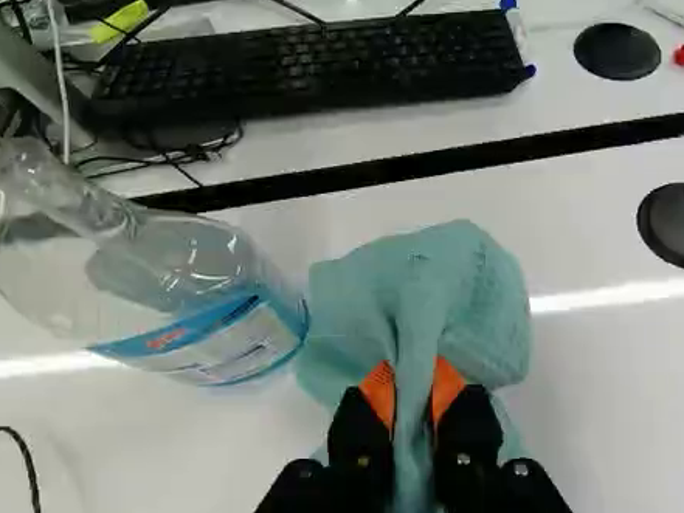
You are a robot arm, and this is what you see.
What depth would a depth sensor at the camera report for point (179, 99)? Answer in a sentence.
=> The distance between the camera and point (179, 99) comes out to 425 mm.
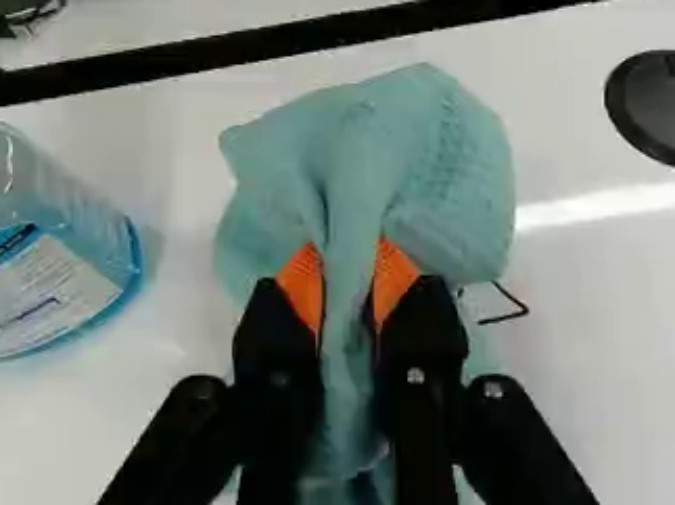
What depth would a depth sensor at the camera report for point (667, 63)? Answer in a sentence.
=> The distance between the camera and point (667, 63) comes out to 311 mm.
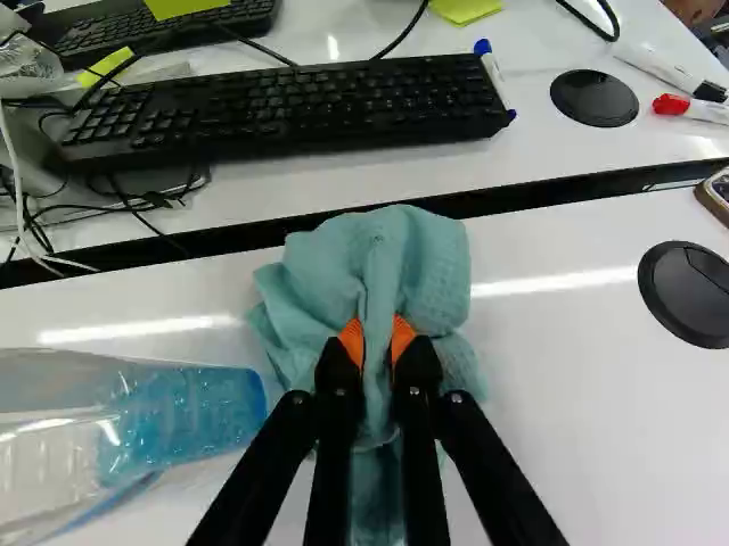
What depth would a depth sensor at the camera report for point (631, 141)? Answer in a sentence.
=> The distance between the camera and point (631, 141) comes out to 261 mm.
